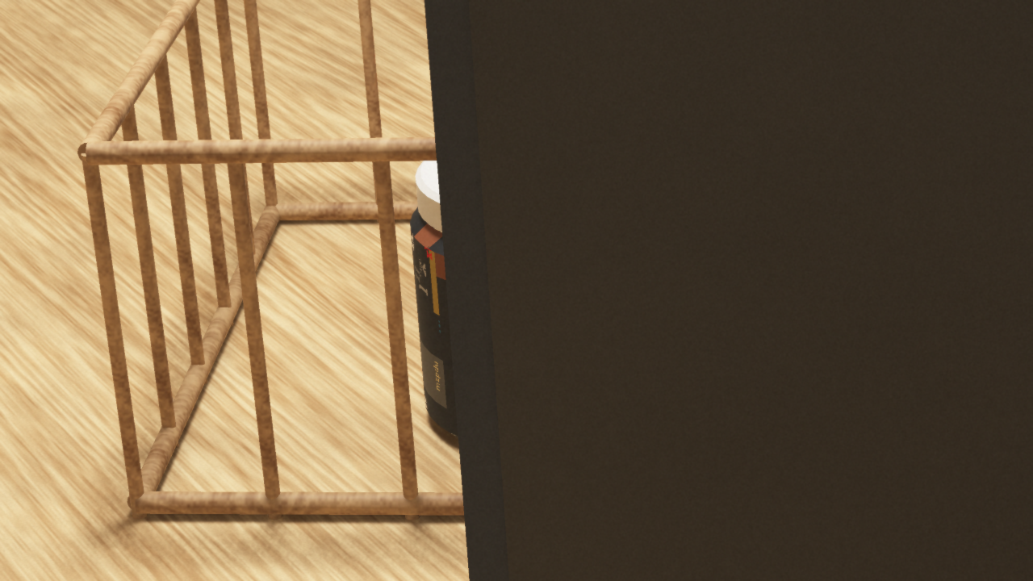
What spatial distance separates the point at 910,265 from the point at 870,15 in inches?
2.01

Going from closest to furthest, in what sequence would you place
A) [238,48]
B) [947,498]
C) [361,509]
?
1. [947,498]
2. [361,509]
3. [238,48]

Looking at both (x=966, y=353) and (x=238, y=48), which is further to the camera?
(x=238, y=48)

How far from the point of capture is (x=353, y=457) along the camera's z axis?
0.947m

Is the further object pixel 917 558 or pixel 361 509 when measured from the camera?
pixel 361 509

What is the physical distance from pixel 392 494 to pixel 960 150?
1.458 feet

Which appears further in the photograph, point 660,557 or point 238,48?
point 238,48

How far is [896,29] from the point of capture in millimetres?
481

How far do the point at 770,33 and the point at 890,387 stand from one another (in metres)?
0.077

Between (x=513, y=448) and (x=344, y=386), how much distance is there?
46.3 cm

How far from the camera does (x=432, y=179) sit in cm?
92.4

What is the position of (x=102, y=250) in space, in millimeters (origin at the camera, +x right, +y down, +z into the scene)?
(-138, -13, 872)

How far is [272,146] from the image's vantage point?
0.848 metres

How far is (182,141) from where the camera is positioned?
0.853 metres

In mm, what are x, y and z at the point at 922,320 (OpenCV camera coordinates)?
(79, 6, 506)

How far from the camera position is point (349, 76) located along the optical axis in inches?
51.09

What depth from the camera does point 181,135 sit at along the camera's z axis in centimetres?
123.9

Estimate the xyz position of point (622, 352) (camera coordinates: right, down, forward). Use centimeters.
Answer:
(2.1, 1.2, 52.4)

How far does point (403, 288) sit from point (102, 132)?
0.762 feet

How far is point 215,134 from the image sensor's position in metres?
1.238

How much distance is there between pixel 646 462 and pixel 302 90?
2.533 ft

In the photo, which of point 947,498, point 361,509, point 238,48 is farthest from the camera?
point 238,48

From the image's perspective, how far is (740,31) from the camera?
48.9cm
